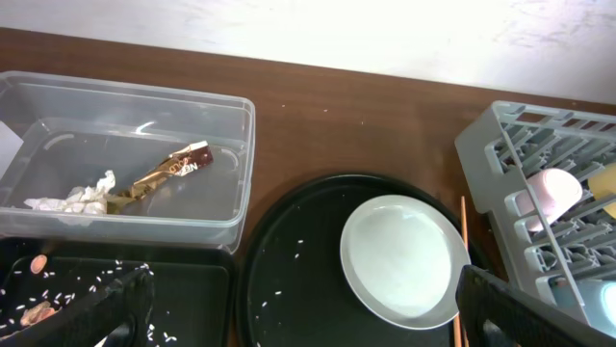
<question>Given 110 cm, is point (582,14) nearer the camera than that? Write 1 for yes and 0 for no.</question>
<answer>1</answer>
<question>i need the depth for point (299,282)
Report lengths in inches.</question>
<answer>Roughly 16.0 in</answer>
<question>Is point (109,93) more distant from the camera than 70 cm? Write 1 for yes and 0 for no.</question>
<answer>0</answer>
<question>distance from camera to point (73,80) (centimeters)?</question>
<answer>Roughly 39.8 cm</answer>
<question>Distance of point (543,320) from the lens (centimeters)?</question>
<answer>Roughly 6.3 cm</answer>
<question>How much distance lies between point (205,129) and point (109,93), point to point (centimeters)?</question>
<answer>Roughly 13.0 cm</answer>
